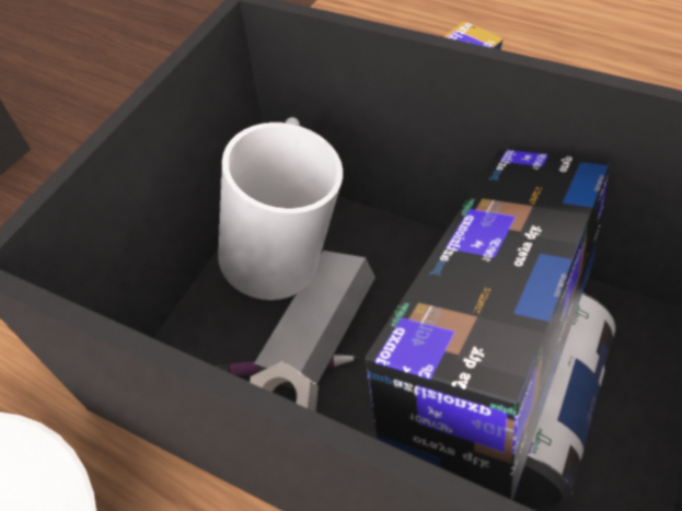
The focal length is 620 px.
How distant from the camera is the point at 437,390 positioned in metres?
0.254

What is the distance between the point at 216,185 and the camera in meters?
0.468

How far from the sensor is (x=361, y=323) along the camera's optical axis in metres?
0.456

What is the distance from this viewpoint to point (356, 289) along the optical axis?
0.440 metres

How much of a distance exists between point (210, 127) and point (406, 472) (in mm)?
295

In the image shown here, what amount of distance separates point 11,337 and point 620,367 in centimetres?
44.7

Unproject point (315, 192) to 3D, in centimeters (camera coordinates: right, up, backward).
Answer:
(-1.7, 4.4, -42.3)

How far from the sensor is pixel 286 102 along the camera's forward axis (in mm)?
473

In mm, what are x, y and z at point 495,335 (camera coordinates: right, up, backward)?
(66, -34, -266)

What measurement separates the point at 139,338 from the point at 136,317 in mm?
172

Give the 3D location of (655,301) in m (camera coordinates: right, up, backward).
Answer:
(0.230, -0.034, -0.458)

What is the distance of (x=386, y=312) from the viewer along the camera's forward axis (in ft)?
1.513

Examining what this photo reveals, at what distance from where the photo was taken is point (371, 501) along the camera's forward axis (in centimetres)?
26.6

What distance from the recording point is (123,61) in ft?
7.066

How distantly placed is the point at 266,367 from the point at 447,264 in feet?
0.525

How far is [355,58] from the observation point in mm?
412
